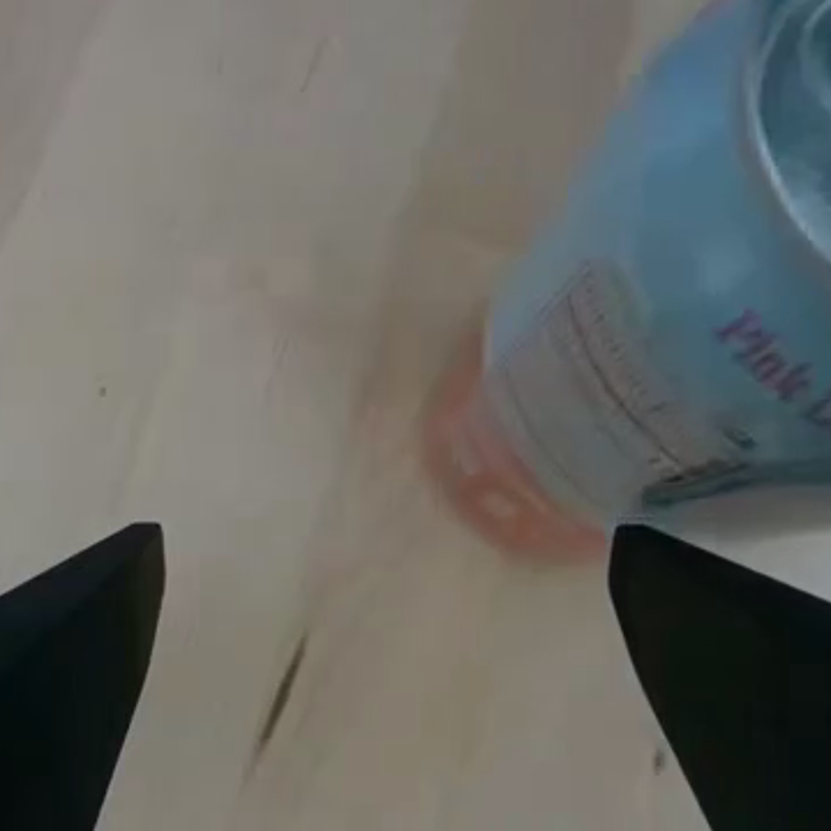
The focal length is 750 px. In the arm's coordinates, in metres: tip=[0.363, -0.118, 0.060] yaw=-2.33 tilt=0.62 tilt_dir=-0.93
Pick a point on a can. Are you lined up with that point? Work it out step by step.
Can: at (772, 275)
Where the gripper would land if lowered vertically: (325, 579)
Gap right in the image ≈ 0.029 m
Gap up in the image ≈ 0.022 m
Image right, in the arm's axes = (cos(yaw), sin(yaw)) = (cos(-2.33), sin(-2.33)) = (-0.688, -0.725)
Image up, in the arm's axes = (-sin(yaw), cos(yaw)) = (0.725, -0.688)
Move = gap right · image right + gap up · image up = 0.029 · (-0.688, -0.725) + 0.022 · (0.725, -0.688) = (-0.004, -0.036) m
Goal = tip + move = (0.363, -0.118) + (-0.004, -0.036) = (0.359, -0.154) m
Distance to move = √((-0.004)² + (-0.036)²) = 0.036 m
Lined up (within 0.02 m)? 0.036 ≥ 0.02, so no
